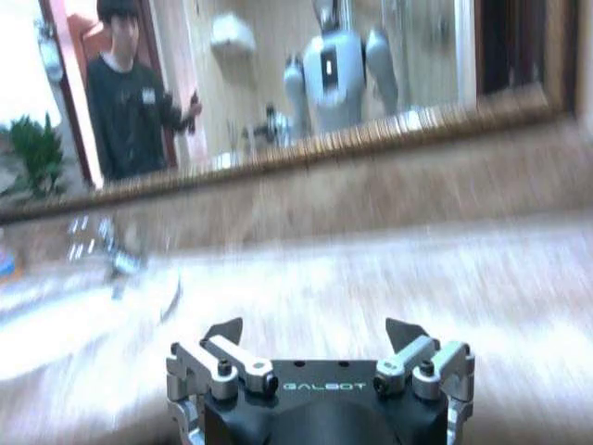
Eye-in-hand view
The surface at [162, 324] sits 50 cm from the camera.
The extra depth of the surface at [344, 80] over the surface at [212, 348] is 121 cm.
Comparing the surface at [294, 339] with the surface at [102, 261], the object at greater depth is the surface at [102, 261].
In this image, the depth of the surface at [100, 270] is roughly 86 cm.
The range from the camera to the surface at [149, 275] is 74 cm.
